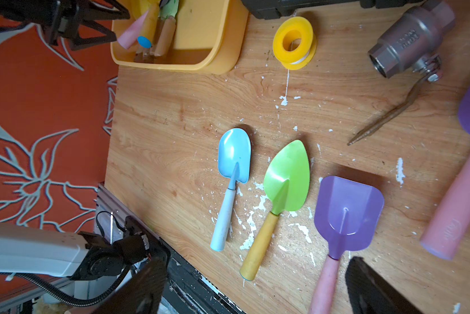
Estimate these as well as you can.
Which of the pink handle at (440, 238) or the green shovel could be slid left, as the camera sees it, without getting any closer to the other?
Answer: the green shovel
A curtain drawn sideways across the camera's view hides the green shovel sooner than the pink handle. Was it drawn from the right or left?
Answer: left
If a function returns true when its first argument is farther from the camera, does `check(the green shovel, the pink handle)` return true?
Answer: yes
